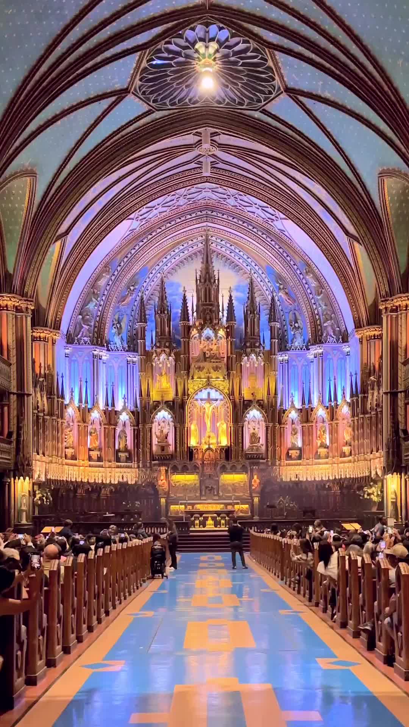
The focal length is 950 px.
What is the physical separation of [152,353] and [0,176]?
21777mm

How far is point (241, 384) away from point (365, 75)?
23.7 meters

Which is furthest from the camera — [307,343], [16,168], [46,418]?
[307,343]

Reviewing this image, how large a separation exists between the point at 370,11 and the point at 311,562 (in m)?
15.6

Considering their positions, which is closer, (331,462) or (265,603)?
(265,603)

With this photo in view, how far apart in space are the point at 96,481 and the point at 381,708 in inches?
1520

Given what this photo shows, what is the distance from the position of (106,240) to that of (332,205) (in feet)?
39.6

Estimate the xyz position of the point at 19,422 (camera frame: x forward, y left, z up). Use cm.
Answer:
(3588, 699, -222)

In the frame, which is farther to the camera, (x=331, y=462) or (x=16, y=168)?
(x=331, y=462)

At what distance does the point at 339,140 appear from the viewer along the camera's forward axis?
3541cm

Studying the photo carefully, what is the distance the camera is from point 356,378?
4541 centimetres

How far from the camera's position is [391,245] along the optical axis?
119 ft

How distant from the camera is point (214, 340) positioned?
50219 mm

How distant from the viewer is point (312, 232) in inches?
1750

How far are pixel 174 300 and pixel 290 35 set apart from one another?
25.5 m

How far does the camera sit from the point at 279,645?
13.9 metres

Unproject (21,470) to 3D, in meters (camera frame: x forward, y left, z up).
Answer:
(35.34, 6.80, -3.98)

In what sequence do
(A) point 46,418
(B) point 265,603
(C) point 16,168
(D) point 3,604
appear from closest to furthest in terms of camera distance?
(D) point 3,604
(B) point 265,603
(C) point 16,168
(A) point 46,418

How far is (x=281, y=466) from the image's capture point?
49281mm

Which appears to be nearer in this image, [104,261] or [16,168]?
[16,168]

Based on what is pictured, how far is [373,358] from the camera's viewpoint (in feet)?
140

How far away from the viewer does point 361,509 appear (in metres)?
43.7

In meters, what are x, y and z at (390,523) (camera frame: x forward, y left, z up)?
(34.66, -6.79, -5.82)
